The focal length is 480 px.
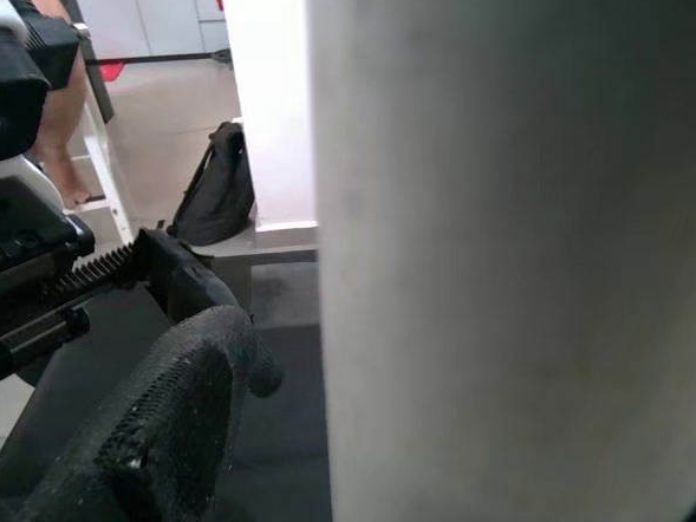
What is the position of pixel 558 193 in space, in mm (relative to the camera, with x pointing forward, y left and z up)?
(49, -22, 7)

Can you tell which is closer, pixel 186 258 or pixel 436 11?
pixel 436 11

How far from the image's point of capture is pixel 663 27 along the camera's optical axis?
64 millimetres

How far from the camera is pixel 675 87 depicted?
0.216 feet

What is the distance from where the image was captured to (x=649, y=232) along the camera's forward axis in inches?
1.91

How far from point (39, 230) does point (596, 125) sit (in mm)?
170

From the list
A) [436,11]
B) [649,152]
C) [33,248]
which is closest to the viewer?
[649,152]

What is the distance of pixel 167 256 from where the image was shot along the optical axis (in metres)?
0.183

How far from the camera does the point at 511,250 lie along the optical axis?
5.3 cm

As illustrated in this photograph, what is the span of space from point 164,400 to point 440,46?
0.212 feet

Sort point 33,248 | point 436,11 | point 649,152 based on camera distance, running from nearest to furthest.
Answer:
point 649,152, point 436,11, point 33,248

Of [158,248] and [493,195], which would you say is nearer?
[493,195]

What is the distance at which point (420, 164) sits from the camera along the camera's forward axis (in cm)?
5.5

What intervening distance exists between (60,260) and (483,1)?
15.8 cm

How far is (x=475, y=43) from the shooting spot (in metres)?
0.067

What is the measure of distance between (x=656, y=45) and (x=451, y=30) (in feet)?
0.091

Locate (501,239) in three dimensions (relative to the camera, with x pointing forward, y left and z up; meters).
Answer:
(0.053, -0.017, 0.002)

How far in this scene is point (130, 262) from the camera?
0.631 feet

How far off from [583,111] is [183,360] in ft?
0.213

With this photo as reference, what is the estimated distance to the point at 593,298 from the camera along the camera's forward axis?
0.052 metres

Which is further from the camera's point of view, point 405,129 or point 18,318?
point 18,318

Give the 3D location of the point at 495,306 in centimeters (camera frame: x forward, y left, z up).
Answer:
(5.6, -1.7, -0.5)

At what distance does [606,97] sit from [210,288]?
14.1 centimetres
